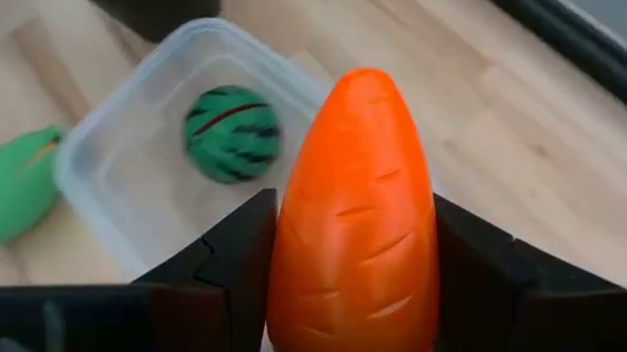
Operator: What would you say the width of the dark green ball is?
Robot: roughly 5.4 centimeters
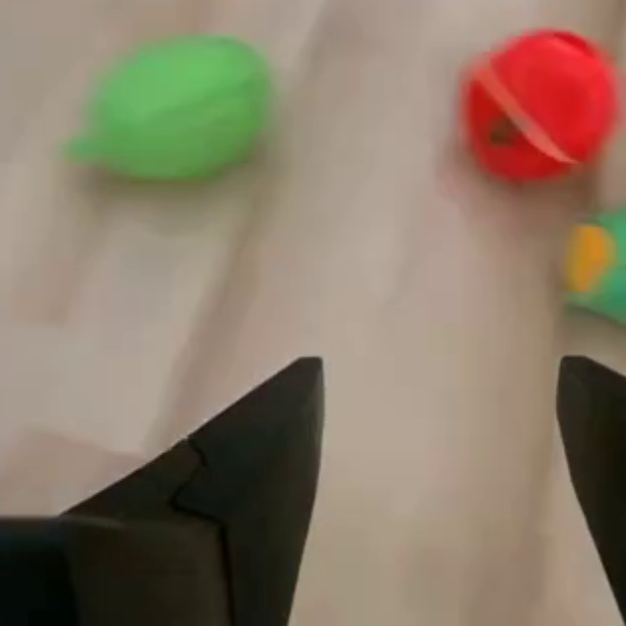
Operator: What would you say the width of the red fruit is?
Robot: roughly 5.8 centimeters
